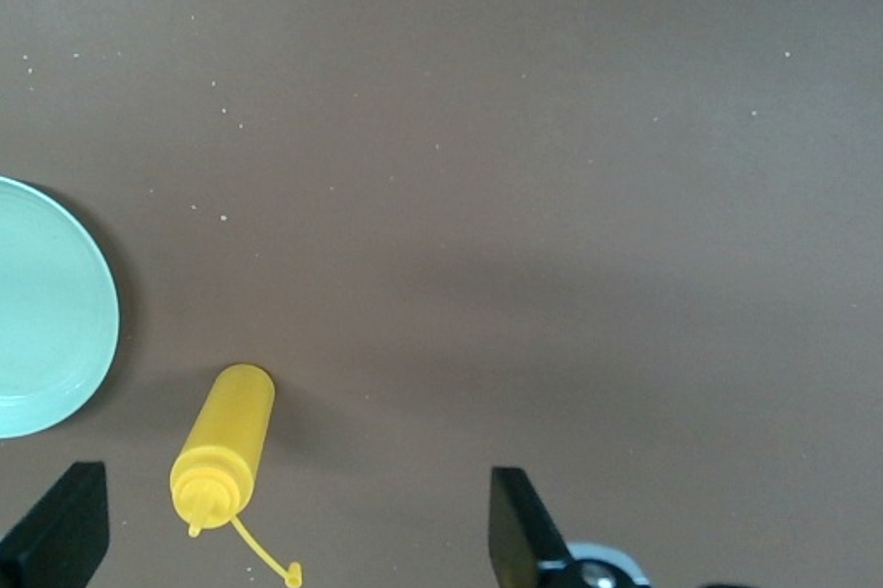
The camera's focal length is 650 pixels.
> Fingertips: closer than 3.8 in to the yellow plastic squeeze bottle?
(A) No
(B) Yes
A
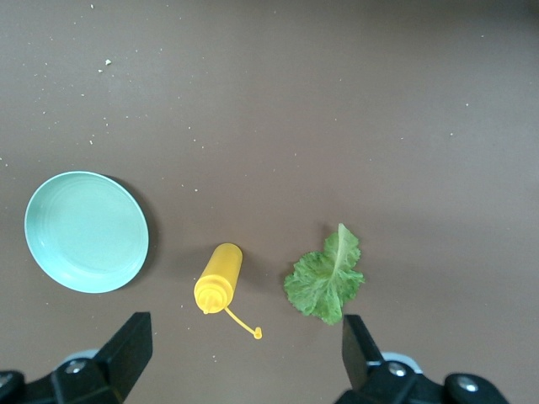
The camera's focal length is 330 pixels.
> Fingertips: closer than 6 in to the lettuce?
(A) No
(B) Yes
A
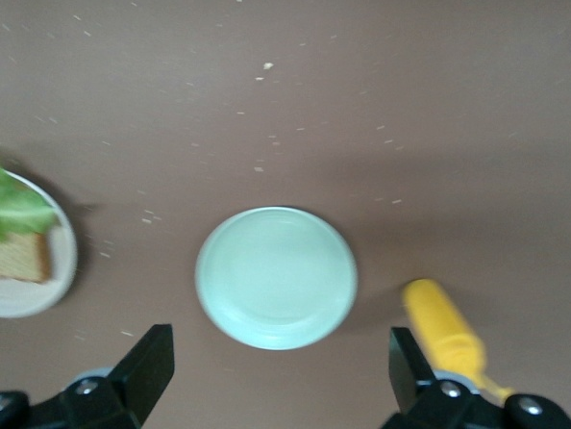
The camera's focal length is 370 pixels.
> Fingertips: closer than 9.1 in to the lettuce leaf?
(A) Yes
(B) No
B
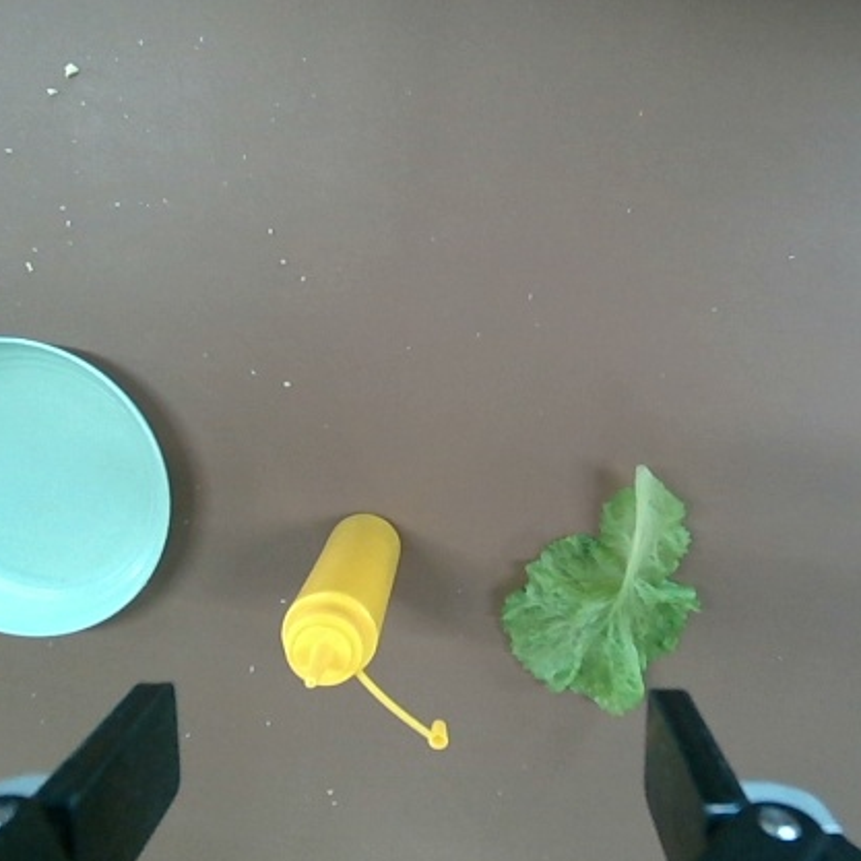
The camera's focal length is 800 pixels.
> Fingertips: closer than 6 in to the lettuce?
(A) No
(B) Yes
A
